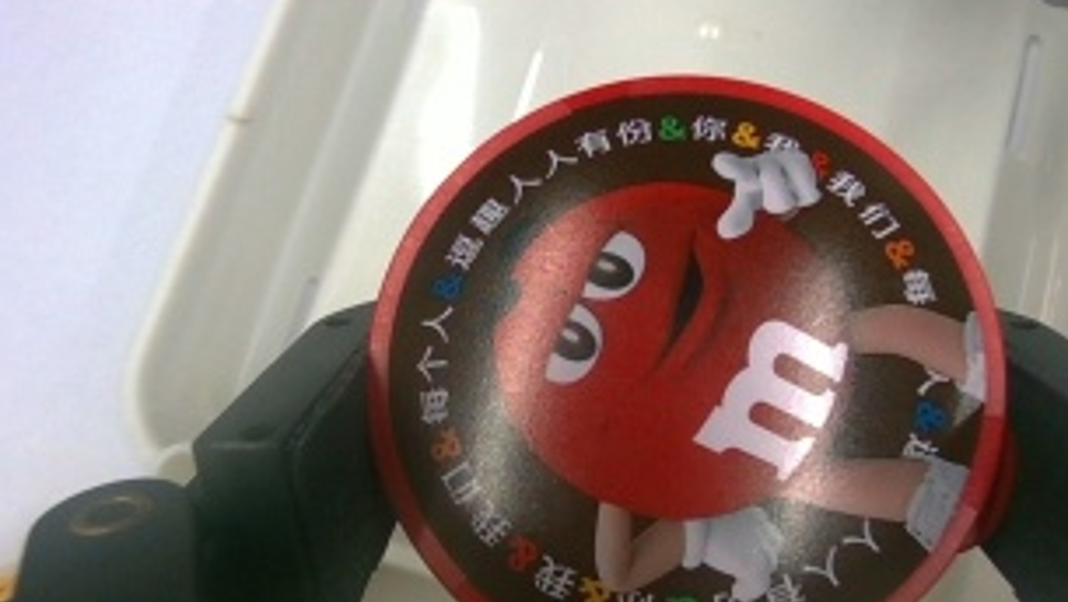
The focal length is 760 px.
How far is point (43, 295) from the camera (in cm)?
22.0
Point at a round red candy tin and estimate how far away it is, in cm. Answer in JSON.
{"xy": [688, 365], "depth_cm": 8.6}
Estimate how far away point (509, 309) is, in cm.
8.8
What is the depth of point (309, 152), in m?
0.213
